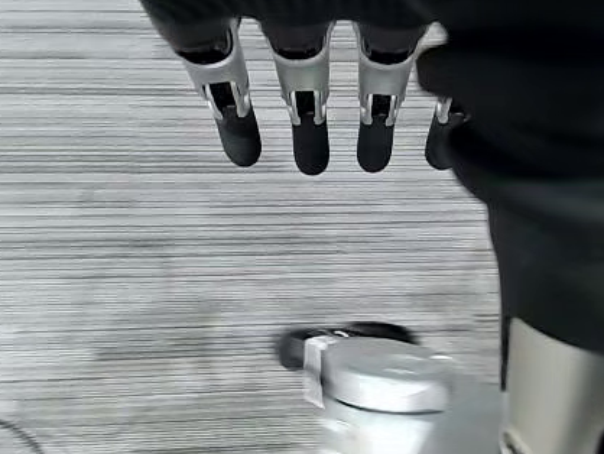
**What is the depth value of the point at <455, 195> in millimeters? Return JSON.**
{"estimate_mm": 624}

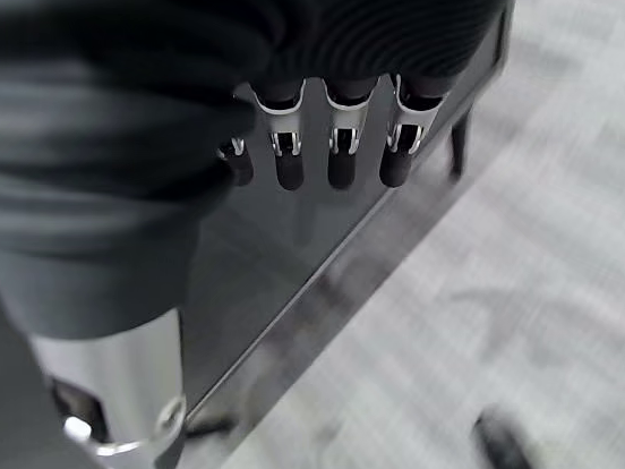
**What is the depth value of the point at <571, 291> in millimeters? Return JSON.**
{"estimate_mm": 577}

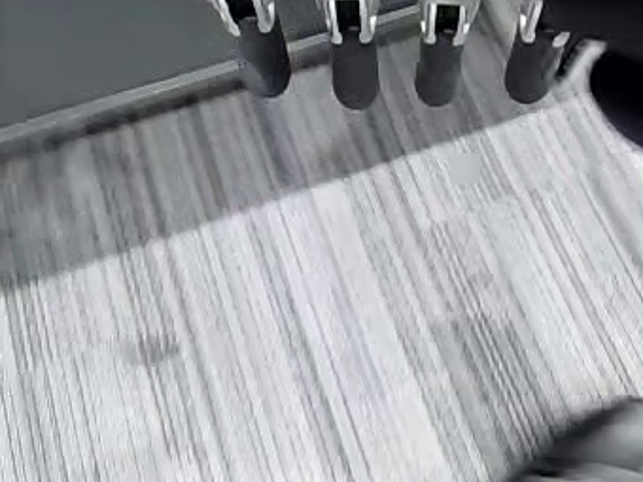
**What is the depth value of the point at <451, 471> in millimeters? Return JSON.**
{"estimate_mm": 534}

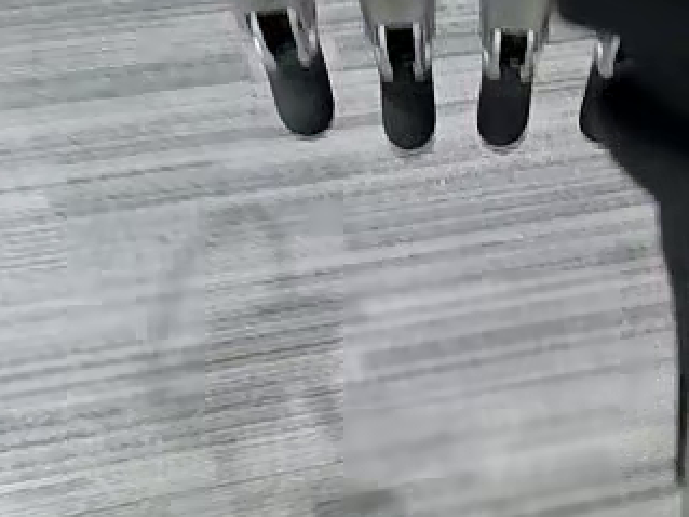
**What is the depth value of the point at <35, 290> in millimeters? Return JSON.**
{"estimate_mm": 648}

